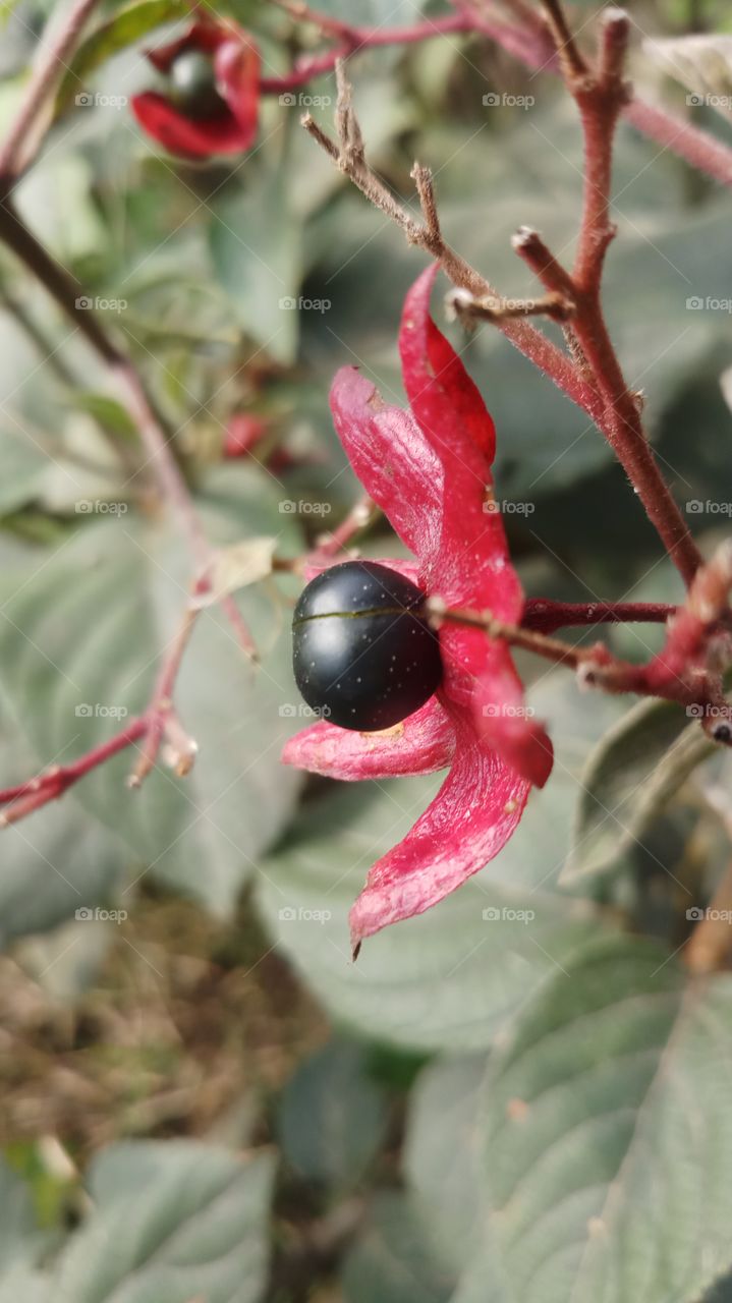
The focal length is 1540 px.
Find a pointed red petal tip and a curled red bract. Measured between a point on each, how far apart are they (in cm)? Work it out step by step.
Pointed red petal tip: at (444, 838), depth ~ 8.5 cm
Curled red bract: at (475, 664), depth ~ 8.4 cm
Difference in the image plane ~ 1.0 cm
Depth difference = 8.5 - 8.4 = 0.1 cm
Total distance = sqrt(difference in the image plane**2 + depth difference**2) = sqrt(1.0**2 + 0.1**2) = 1.0 cm
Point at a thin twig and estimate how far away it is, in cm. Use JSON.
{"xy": [441, 247], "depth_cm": 7.6}
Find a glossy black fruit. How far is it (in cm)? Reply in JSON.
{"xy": [363, 646], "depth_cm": 8.5}
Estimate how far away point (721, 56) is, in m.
0.116
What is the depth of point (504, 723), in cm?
7.1
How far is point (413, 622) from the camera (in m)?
0.087
